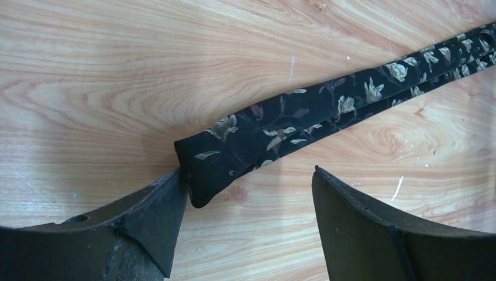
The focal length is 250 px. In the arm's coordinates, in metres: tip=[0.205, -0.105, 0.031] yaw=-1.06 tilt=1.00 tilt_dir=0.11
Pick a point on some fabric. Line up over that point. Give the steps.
Fabric: at (274, 127)
Where the gripper would land: (241, 170)
Gap right in the image: about 0.027 m
Gap up in the image: about 0.028 m
Image right, in the arm's axes = (cos(yaw), sin(yaw)) = (cos(-1.06), sin(-1.06)) = (0.489, -0.872)
Image up, in the arm's axes = (-sin(yaw), cos(yaw)) = (0.872, 0.489)
Move = gap right * image right + gap up * image up = 0.027 * (0.489, -0.872) + 0.028 * (0.872, 0.489) = (0.038, -0.010) m
Goal = tip + move = (0.205, -0.105) + (0.038, -0.010) = (0.243, -0.115) m
Distance to move = sqrt(0.038^2 + (-0.010)^2) = 0.039 m
Lined up before the move (within 0.02 m)? 0.039 >= 0.02, so no
